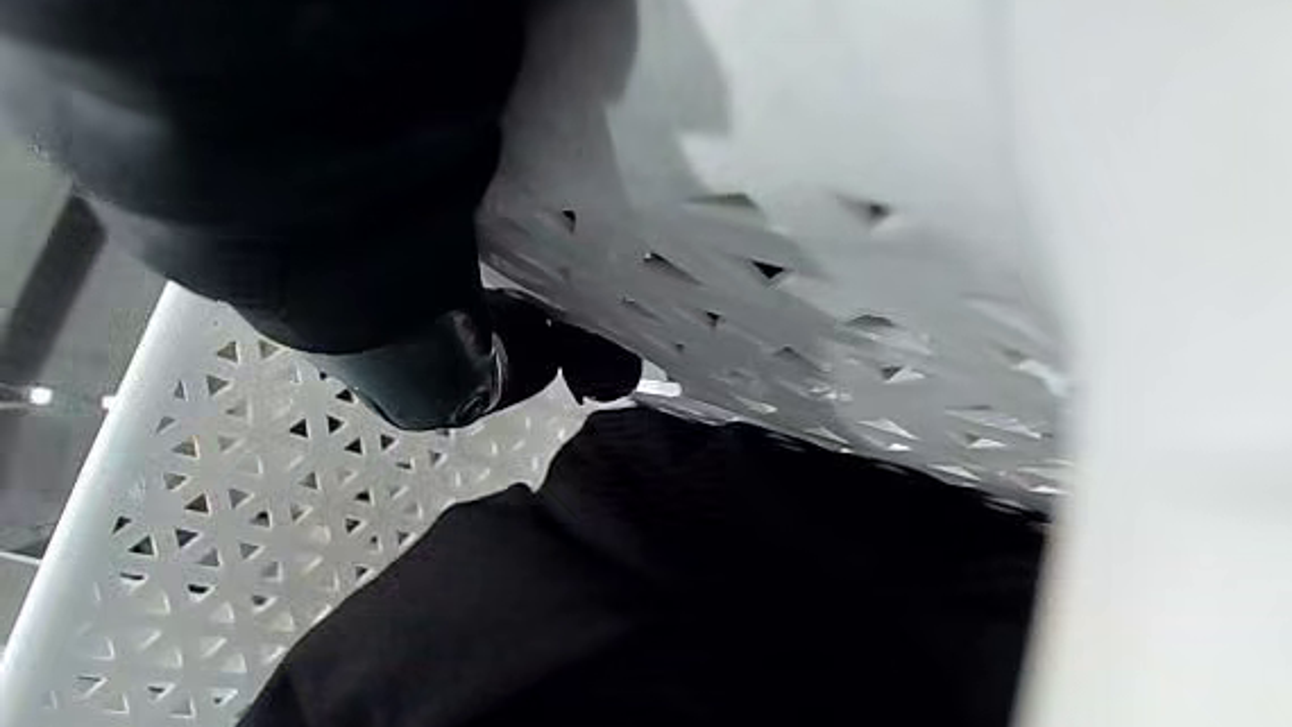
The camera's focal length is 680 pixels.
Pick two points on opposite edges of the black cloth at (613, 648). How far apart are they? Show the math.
Physical size ~ 16.3 cm
Opposite edges: (295, 648), (1021, 648)
Size in the image = 1021 - 295 = 726 px
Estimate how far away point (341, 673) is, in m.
0.147
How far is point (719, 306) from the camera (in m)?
0.085
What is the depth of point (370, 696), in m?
0.141
